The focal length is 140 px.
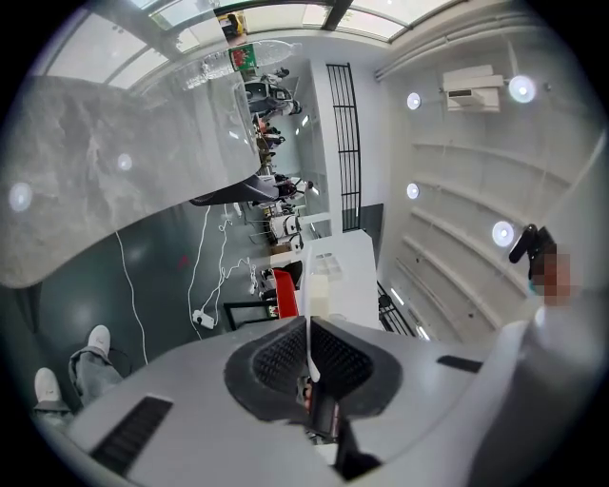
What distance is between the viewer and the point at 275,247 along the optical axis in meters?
4.679

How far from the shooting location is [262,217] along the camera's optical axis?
4.280 m

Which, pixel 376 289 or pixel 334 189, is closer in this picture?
pixel 376 289

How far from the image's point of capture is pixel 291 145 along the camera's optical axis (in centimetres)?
582.6

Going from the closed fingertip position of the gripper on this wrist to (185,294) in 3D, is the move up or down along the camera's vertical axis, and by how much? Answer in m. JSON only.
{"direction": "down", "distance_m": 0.315}

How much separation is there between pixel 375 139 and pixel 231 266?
5862 millimetres

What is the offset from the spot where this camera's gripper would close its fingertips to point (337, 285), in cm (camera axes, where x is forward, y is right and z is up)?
(359.4, 81.4, -102.2)

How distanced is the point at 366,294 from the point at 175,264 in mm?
3799

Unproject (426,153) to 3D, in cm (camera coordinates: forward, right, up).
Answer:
(383.6, 444.1, 340.5)

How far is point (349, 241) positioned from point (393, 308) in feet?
10.619

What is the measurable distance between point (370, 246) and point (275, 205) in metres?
3.642

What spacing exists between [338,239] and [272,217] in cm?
252.2

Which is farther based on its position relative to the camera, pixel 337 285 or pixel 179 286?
pixel 337 285

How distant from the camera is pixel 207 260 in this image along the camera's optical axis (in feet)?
4.216

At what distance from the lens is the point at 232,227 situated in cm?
205.8

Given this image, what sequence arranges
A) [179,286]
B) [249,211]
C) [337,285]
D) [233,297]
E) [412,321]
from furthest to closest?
1. [412,321]
2. [337,285]
3. [249,211]
4. [233,297]
5. [179,286]

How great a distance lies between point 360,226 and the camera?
613.7cm

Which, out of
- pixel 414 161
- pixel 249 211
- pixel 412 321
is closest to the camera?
pixel 249 211

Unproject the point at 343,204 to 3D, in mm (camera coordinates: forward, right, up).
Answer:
(5438, 1476, 1599)

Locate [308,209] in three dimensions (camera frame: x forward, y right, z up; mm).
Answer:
(7320, 123, 1863)

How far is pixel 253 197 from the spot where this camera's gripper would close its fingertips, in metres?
0.675

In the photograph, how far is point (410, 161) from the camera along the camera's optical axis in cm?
457.7

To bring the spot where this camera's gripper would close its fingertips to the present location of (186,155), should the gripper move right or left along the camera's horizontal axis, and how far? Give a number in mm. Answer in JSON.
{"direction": "left", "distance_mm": 200}

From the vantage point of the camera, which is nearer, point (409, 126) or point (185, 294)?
point (185, 294)

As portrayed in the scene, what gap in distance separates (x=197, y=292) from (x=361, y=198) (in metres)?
5.816

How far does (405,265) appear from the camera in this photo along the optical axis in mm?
6370

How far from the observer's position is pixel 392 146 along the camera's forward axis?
4.294 m
